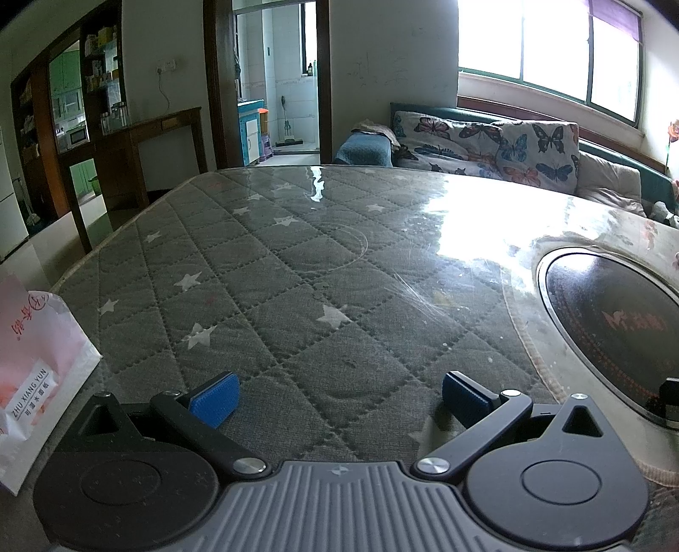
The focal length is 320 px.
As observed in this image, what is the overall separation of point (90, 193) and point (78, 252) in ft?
6.311

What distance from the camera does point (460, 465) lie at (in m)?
0.062

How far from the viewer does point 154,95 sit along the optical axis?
175.1 cm

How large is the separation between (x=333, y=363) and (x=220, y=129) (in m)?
2.340

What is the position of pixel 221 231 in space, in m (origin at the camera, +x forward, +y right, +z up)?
(0.319, -0.130, 0.073)

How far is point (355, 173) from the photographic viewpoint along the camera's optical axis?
475mm

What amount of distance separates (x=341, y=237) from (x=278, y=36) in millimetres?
4593

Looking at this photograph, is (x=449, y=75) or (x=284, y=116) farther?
(x=284, y=116)

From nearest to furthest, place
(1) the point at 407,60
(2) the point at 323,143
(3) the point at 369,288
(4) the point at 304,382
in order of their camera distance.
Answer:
(4) the point at 304,382 < (3) the point at 369,288 < (1) the point at 407,60 < (2) the point at 323,143

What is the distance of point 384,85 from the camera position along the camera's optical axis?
163.0 cm

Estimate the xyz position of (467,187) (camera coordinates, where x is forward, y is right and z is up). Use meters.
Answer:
(0.439, 0.193, 0.172)

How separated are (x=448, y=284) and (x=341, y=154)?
108.6 cm

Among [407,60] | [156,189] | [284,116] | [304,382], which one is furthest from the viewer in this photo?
[284,116]

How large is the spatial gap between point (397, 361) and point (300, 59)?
4523mm

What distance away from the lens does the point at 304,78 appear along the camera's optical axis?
11.414ft

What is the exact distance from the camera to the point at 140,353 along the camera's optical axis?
182mm

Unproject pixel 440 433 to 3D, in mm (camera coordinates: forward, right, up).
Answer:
(141, 48, -66)

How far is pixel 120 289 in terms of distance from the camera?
24.0cm

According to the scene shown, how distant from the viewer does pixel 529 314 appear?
0.213 meters

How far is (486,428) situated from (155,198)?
2.865 m

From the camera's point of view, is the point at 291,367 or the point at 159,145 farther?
the point at 159,145

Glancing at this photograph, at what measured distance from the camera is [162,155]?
6.683 ft

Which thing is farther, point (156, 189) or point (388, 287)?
point (156, 189)
